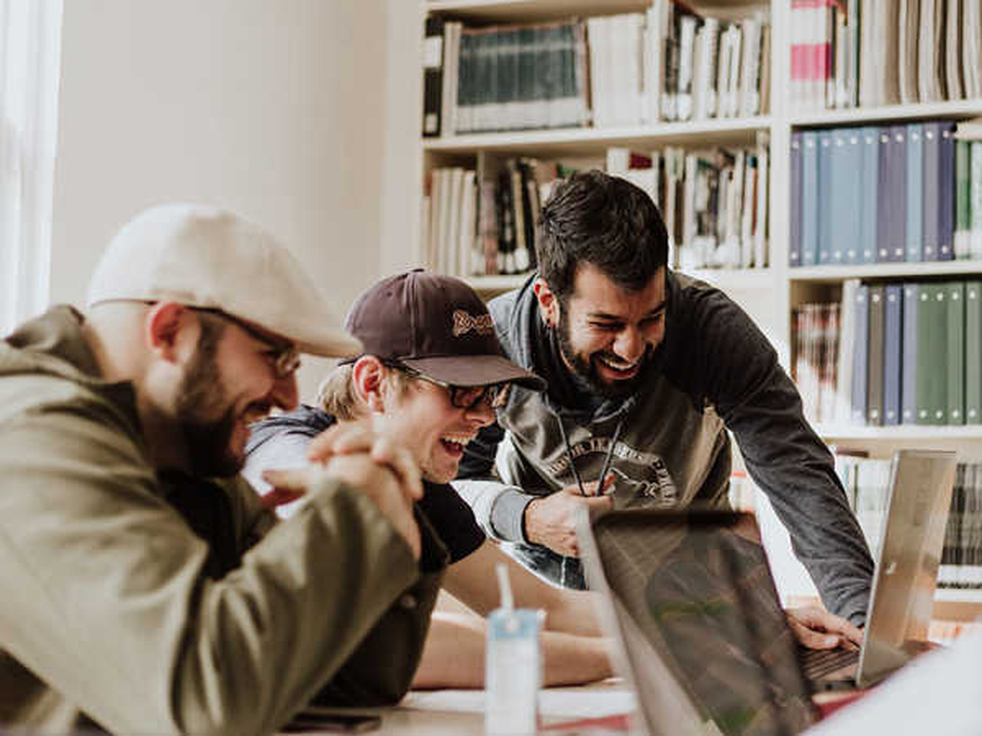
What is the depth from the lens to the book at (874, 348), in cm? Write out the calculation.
Edges: (877, 286), (874, 424)
Actual span parallel to the image plane ~ 35.0 cm
Apparent span = sqrt((877 - 874)**2 + (424 - 286)**2) = 138 px
Focal length ~ 1180 px
Depth = focal length * actual span / apparent span = 1180 * 35.0 / 138 = 299.3 cm
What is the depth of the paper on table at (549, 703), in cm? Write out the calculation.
Edges: (400, 706), (633, 699)
Actual span parallel to the image plane ~ 25.6 cm
Apparent span = sqrt((633 - 400)**2 + (706 - 699)**2) = 233 px
Depth = focal length * actual span / apparent span = 1180 * 25.6 / 233 = 129.6 cm
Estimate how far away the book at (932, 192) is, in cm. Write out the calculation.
Edges: (931, 124), (930, 261)
Actual span parallel to the image plane ~ 34.4 cm
Apparent span = sqrt((931 - 930)**2 + (261 - 124)**2) = 137 px
Depth = focal length * actual span / apparent span = 1180 * 34.4 / 137 = 296.3 cm
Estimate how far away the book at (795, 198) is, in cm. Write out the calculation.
Edges: (796, 132), (795, 266)
Actual span parallel to the image plane ~ 34.7 cm
Apparent span = sqrt((796 - 795)**2 + (266 - 132)**2) = 134 px
Depth = focal length * actual span / apparent span = 1180 * 34.7 / 134 = 305.6 cm
